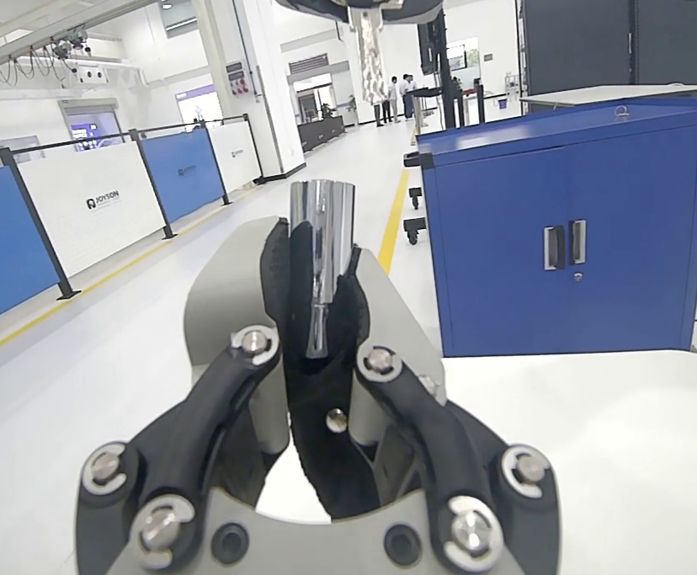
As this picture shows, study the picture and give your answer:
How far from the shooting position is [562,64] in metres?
3.371

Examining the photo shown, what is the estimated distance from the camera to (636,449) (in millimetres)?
380

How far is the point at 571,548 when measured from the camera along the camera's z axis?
0.315m

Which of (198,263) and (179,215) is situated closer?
(198,263)

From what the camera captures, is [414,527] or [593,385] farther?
[593,385]

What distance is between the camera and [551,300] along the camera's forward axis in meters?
1.068

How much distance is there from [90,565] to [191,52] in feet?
23.922

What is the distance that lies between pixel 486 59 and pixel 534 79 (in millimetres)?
3376

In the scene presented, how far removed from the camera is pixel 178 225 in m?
4.700

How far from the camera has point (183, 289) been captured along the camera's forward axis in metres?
2.730

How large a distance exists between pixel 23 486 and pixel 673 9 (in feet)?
16.456

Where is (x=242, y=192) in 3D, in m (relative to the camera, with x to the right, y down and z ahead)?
(-1.586, -1.426, 5.900)

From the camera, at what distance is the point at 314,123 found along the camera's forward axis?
681.7cm

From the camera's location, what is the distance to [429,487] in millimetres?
70

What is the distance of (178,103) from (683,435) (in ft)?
23.831

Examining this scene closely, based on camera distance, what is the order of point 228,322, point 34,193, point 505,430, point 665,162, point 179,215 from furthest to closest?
point 179,215 > point 34,193 > point 665,162 > point 505,430 > point 228,322

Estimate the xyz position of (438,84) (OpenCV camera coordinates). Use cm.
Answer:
(64.1, -143.9, 279.6)

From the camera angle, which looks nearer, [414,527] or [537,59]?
[414,527]

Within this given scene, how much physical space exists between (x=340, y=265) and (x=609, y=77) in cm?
430.2

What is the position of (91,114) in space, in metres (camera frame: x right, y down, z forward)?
(-4.007, -2.682, 5.772)

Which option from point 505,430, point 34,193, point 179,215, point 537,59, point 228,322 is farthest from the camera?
point 179,215

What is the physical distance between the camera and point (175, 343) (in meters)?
2.021

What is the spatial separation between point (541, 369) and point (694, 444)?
0.526 feet
